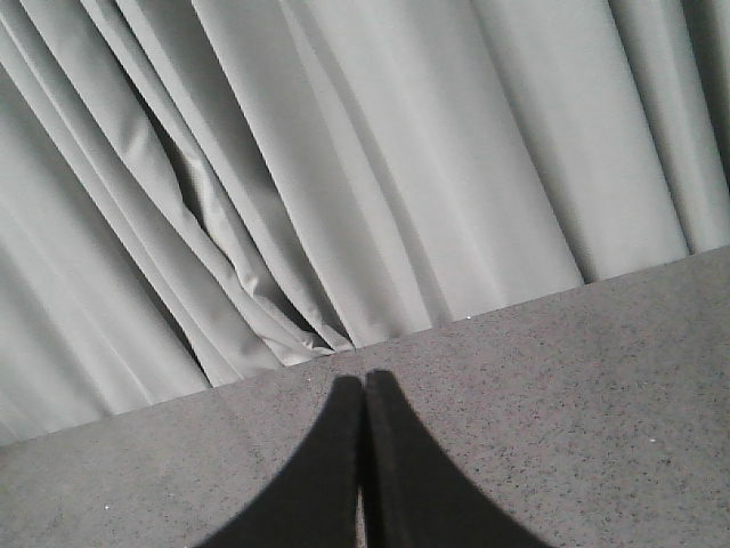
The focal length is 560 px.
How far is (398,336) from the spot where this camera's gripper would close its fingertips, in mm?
607

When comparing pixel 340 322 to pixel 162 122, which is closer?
pixel 162 122

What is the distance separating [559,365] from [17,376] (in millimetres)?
783

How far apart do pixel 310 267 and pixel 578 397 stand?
34.5 centimetres

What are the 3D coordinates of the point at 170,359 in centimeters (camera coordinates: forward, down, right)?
(79.2, 13.7, -28.0)

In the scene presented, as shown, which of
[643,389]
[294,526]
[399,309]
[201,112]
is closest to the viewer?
[294,526]

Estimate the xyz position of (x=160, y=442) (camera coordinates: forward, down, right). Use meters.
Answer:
(0.728, 0.233, -0.270)

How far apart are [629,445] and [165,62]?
1.816 ft

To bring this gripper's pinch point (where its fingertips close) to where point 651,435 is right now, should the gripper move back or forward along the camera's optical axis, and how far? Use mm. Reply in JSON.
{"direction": "forward", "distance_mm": 305}

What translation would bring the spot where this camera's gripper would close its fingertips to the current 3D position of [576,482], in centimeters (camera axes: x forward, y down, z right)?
(29.7, 13.0, 15.2)

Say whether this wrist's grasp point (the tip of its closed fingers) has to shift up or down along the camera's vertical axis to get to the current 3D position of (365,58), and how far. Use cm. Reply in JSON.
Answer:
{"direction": "up", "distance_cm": 23.7}

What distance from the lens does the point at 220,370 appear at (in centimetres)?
78.6

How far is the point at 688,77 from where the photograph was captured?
1.735 feet

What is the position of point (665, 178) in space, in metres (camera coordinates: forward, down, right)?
(0.579, -0.086, 0.305)

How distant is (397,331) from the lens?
28.33 inches

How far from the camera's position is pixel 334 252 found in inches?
26.38

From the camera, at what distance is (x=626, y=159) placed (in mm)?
565

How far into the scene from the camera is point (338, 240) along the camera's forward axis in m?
0.668

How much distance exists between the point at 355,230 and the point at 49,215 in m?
0.388

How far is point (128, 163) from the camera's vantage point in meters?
0.641

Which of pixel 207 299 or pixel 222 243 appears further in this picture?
pixel 207 299

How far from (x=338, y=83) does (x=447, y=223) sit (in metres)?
0.195

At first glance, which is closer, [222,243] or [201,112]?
[201,112]

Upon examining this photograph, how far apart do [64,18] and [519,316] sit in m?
0.580

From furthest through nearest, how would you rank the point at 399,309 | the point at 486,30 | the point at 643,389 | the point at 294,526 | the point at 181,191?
the point at 399,309 → the point at 181,191 → the point at 486,30 → the point at 643,389 → the point at 294,526

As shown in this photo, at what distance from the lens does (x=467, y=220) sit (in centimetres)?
62.1

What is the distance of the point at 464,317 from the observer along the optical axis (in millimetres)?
693
